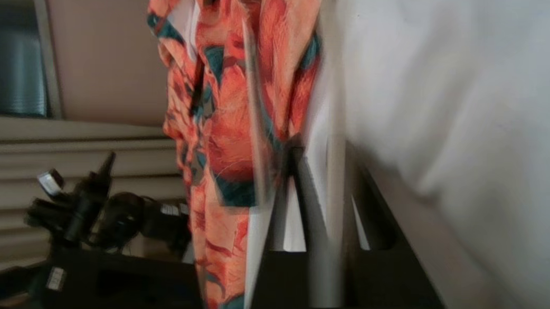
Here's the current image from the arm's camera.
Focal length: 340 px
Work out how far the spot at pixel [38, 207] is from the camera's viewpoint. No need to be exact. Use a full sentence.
The camera sees the spot at pixel [38, 207] at a depth of 0.8 meters.

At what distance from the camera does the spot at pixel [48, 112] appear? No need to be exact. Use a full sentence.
In this image, the depth of the spot at pixel [48, 112] is roughly 1.5 meters.

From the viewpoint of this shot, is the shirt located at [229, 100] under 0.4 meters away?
Yep

